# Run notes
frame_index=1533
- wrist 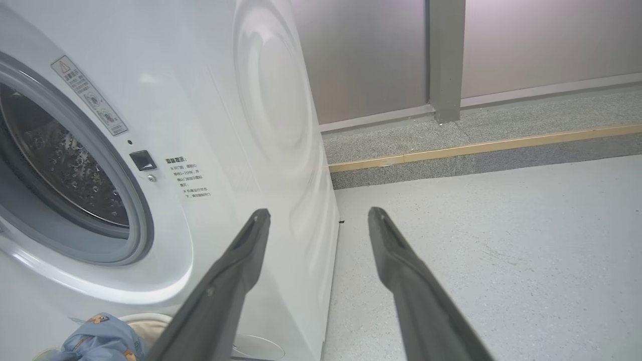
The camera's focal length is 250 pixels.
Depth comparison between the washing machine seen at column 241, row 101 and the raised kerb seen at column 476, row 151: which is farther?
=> The raised kerb
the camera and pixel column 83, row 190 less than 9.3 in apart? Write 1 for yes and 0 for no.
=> 0
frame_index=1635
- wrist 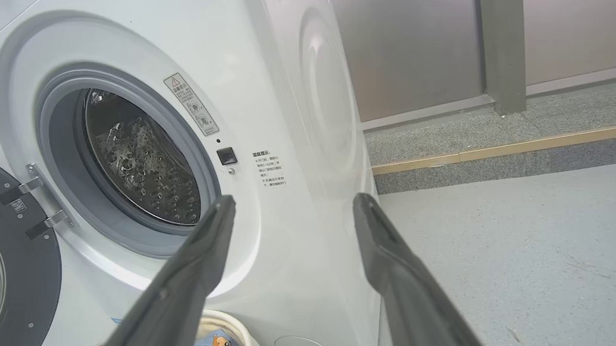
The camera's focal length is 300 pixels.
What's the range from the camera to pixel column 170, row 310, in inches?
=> 2.6 in
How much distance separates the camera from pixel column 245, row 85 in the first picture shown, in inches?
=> 11.7 in
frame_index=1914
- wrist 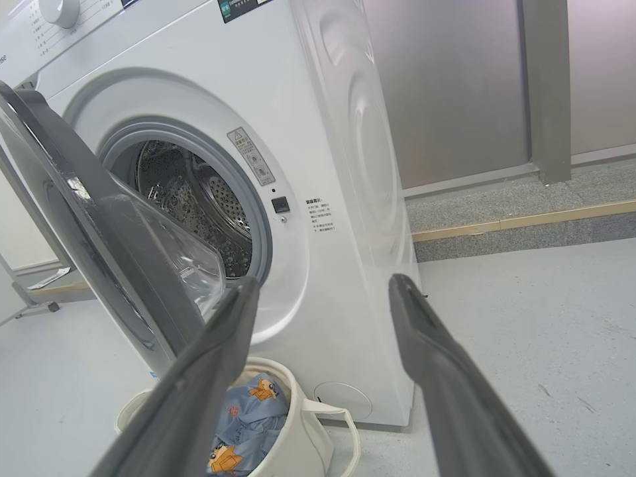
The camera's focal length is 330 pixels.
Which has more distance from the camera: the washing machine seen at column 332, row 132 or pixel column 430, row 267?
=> Pixel column 430, row 267
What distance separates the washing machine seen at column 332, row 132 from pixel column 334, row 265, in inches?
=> 7.1 in
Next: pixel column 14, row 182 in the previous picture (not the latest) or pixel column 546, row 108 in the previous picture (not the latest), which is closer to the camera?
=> Pixel column 14, row 182 in the previous picture (not the latest)
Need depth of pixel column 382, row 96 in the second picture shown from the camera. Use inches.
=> 47.3 in
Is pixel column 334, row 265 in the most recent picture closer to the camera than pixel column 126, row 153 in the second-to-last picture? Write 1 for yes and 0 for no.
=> 1
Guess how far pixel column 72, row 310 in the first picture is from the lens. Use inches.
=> 20.2 in
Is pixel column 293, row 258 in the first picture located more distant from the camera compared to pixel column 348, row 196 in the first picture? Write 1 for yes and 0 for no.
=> 0
